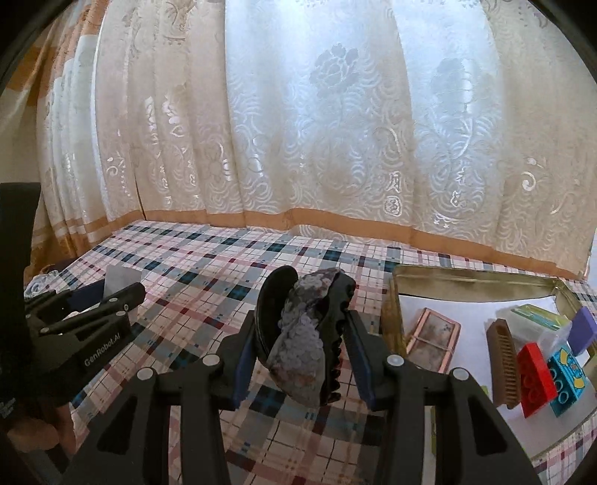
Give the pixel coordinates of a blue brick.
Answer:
(566, 376)

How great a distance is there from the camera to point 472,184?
244mm

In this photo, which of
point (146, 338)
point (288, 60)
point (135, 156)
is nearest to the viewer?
point (146, 338)

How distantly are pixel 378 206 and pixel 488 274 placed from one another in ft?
0.612

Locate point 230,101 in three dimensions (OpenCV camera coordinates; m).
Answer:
(-0.105, -0.233, 0.273)

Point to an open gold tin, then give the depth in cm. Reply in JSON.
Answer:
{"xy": [466, 278], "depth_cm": 20.0}

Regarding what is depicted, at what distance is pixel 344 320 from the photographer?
0.103 m

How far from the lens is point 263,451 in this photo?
0.110 m

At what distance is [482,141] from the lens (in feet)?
0.665

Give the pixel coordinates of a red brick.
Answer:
[535,376]

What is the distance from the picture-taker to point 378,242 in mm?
345

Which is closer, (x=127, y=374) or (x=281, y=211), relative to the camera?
(x=127, y=374)

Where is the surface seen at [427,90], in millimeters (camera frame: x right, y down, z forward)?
(166, -221, 208)

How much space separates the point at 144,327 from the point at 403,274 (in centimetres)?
27.7

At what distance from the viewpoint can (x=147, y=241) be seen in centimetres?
38.5

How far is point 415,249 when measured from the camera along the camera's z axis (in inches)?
12.94

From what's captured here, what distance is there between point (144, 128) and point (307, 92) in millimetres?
349

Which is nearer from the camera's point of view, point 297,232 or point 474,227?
point 474,227

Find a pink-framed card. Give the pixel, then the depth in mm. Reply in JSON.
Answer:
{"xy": [433, 336], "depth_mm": 159}

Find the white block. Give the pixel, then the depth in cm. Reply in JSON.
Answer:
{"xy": [121, 279], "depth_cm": 15.3}

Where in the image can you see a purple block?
[583,332]

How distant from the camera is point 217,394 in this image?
0.061m

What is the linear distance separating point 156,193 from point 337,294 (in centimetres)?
50.3
